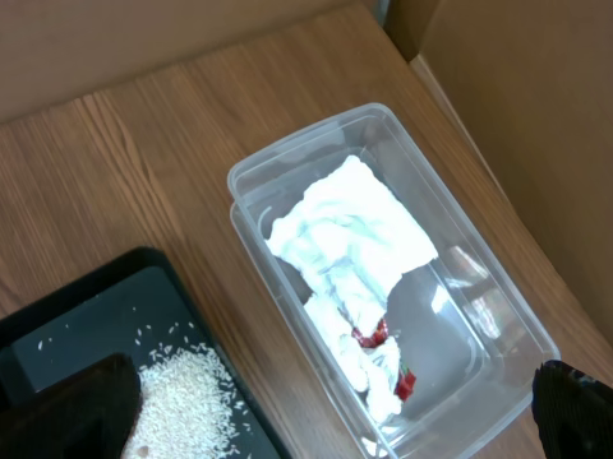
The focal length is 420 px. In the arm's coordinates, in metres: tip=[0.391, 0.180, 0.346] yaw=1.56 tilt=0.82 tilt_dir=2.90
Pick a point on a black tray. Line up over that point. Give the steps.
Black tray: at (128, 297)
Going straight down, the gripper lands at: (255, 375)
Offset right in the picture ≈ -0.130 m
Offset up in the picture ≈ 0.072 m
Picture right, in the arm's axes = (cos(yaw), sin(yaw)) = (cos(1.56), sin(1.56)) = (0.011, 1.000)
Picture up, in the arm's axes = (-sin(yaw), cos(yaw)) = (-1.000, 0.011)
Move = offset right · picture right + offset up · picture up = -0.130 · (0.011, 1.000) + 0.072 · (-1.000, 0.011) = (-0.073, -0.129) m
Goal = tip + move = (0.391, 0.180) + (-0.073, -0.129) = (0.318, 0.051) m
Distance to move = √((-0.073)² + (-0.129)²) = 0.148 m
Already lined up (within 0.02 m)? 0.148 ≥ 0.02, so no
